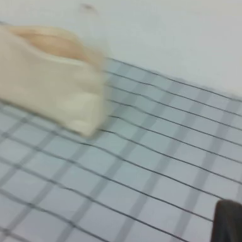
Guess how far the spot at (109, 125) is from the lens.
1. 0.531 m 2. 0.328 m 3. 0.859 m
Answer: 1
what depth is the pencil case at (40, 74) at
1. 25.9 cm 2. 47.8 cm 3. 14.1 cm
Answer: 2
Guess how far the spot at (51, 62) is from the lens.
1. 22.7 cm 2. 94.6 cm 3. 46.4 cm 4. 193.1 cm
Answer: 3
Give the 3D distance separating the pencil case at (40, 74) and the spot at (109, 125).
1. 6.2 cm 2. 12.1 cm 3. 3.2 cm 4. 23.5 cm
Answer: 2
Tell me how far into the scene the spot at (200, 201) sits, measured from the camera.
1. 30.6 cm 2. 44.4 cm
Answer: 2
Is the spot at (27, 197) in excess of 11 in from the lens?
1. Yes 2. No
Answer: 1
